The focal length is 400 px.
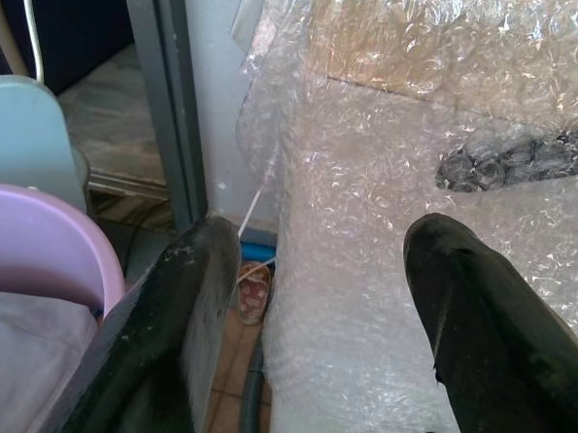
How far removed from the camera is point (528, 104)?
5.07 inches

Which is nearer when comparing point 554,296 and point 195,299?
point 195,299

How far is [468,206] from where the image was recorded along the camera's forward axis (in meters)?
0.158

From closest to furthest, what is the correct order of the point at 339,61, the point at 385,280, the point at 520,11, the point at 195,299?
the point at 195,299, the point at 520,11, the point at 339,61, the point at 385,280

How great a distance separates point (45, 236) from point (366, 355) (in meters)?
0.306

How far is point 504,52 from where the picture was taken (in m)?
0.125

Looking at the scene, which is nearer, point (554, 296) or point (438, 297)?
point (438, 297)

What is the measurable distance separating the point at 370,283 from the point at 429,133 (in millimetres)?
87

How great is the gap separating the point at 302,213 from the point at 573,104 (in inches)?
4.69

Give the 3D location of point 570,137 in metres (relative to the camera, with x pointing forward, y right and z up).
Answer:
(0.131, 0.095, 0.027)

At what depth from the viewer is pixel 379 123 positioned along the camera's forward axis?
154 mm

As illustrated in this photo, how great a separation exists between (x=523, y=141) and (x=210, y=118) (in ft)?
2.544

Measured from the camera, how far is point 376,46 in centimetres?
13.8

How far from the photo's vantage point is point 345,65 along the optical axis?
0.480ft

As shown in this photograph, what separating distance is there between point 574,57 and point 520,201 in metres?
0.052

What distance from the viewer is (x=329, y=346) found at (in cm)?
25.1

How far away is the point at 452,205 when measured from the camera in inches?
6.31

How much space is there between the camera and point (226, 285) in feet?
0.320

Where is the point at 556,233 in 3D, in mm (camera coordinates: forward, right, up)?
(149, 103, -7)

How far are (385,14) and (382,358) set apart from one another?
0.609 feet

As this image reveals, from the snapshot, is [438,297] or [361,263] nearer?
[438,297]

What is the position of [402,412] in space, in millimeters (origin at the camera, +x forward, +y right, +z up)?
(258, 75, -129)

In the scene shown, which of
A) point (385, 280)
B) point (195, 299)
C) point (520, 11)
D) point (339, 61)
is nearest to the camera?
point (195, 299)
